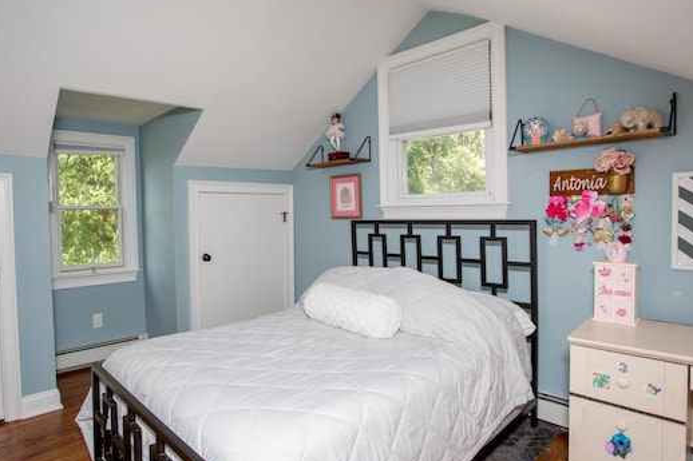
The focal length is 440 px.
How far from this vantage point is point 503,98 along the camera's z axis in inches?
105

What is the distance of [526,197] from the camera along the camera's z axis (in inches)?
103

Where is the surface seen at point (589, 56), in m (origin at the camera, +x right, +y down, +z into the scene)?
(1.26, -0.91, 2.38)

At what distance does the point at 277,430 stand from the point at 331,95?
8.76ft

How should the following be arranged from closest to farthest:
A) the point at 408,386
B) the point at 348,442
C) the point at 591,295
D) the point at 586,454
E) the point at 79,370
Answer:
the point at 348,442, the point at 408,386, the point at 586,454, the point at 591,295, the point at 79,370

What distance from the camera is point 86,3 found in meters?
2.00

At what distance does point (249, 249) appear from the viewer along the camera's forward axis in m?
3.81

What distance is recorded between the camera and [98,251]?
3784mm

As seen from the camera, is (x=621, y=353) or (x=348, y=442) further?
(x=621, y=353)

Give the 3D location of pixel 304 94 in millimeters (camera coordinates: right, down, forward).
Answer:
(-325, -1029, 3265)

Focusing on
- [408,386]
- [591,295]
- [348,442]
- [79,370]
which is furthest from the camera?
[79,370]

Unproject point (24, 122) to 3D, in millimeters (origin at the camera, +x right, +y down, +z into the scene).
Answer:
(-1940, -653, 2481)

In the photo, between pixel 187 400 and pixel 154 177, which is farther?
pixel 154 177

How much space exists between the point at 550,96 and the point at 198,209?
260 cm

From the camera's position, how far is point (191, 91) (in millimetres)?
2825

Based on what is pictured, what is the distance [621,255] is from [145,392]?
89.2 inches

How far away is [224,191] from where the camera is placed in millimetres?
3621

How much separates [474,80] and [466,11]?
0.43 meters

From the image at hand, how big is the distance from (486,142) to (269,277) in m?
2.20

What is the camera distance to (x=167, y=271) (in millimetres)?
3580

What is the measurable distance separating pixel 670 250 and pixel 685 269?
10cm

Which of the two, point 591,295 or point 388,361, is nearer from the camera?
point 388,361

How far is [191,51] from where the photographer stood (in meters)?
2.53
